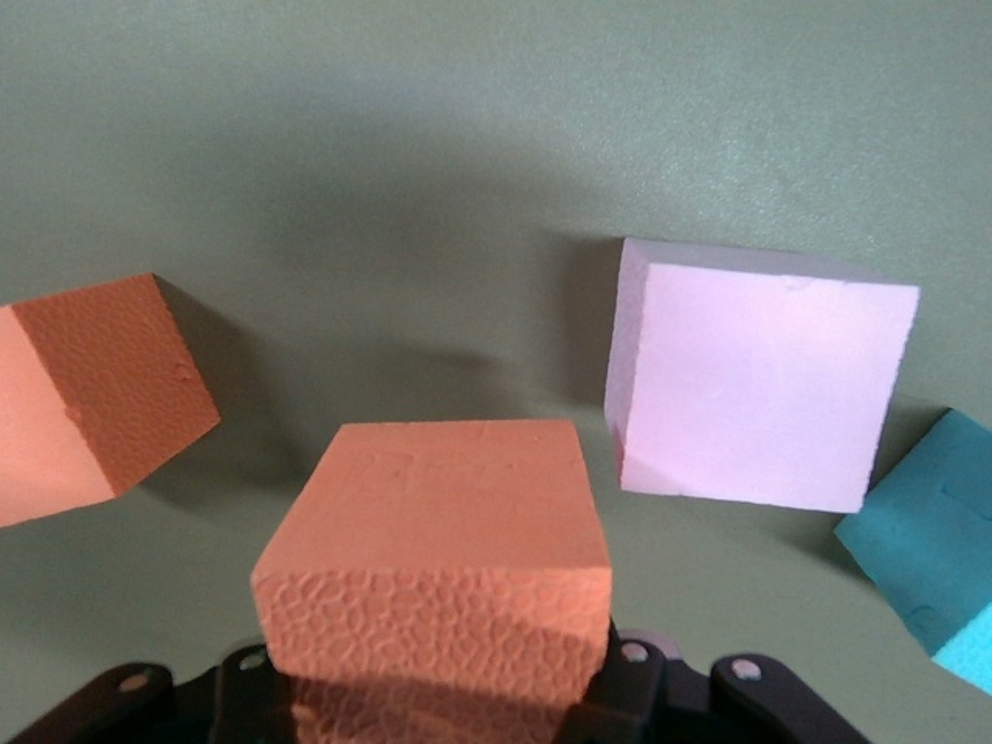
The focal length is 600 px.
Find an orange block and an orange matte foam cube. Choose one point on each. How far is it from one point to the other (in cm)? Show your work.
Orange block: at (104, 396), depth ~ 17.6 cm
Orange matte foam cube: at (439, 558), depth ~ 9.8 cm
Offset in the image plane ~ 11.0 cm
Depth offset = 17.6 - 9.8 = 7.8 cm
Total distance = sqrt(offset in the image plane**2 + depth offset**2) = sqrt(11.0**2 + 7.8**2) = 13.5 cm
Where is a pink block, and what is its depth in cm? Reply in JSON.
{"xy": [755, 357], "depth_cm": 14.1}
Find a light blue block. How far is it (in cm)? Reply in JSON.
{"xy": [918, 538], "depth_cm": 18.3}
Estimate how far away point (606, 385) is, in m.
0.206
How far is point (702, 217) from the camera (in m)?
0.188
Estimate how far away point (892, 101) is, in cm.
17.3
